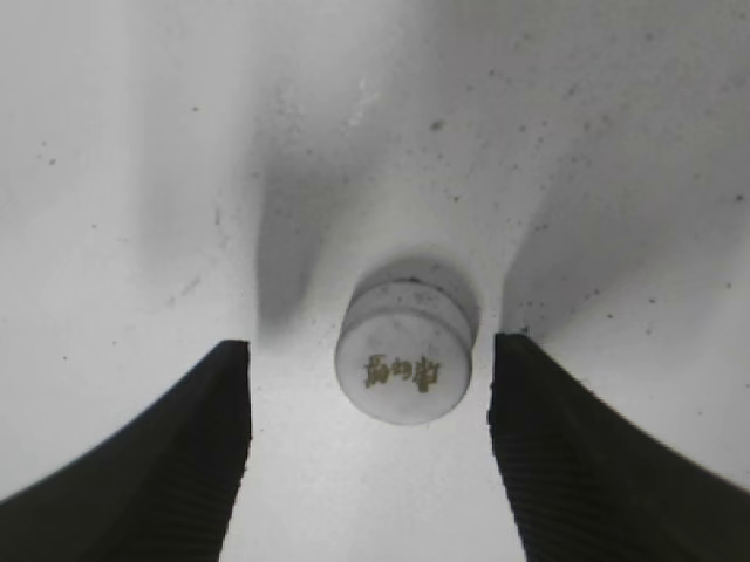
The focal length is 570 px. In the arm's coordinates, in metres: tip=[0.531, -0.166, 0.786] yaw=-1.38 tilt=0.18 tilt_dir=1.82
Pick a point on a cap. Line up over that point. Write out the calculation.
Cap: at (404, 354)
Going straight down, the gripper lands at: (372, 380)
Offset right in the picture ≈ 0.007 m
Offset up in the picture ≈ 0.010 m
Picture right, in the arm's axes = (cos(yaw), sin(yaw)) = (cos(-1.38), sin(-1.38)) = (0.190, -0.982)
Picture up, in the arm's axes = (-sin(yaw), cos(yaw)) = (0.982, 0.190)
Move = offset right × picture right + offset up × picture up = 0.007 × (0.190, -0.982) + 0.010 × (0.982, 0.190) = (0.011, -0.005) m
Target = tip + move = (0.531, -0.166) + (0.011, -0.005) = (0.542, -0.171) m
Distance to move = √(0.011² + (-0.005)²) = 0.012 m
Lined up to begin with (within 0.02 m)? 0.012 < 0.02, so yes
